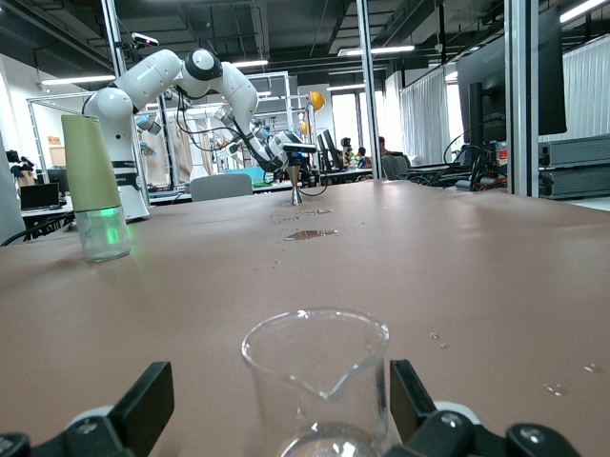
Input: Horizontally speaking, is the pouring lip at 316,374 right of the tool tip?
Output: yes
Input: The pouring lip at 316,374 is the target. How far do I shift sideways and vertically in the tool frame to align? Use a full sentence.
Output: Aligning the claw with the pouring lip at 316,374 in gripper coordinates takes 0.017 metres right and 0.029 metres down.
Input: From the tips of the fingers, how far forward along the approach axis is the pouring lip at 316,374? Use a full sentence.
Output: Depth-wise, along the approach, the pouring lip at 316,374 lies in front of the fingers by 0.045 metres.
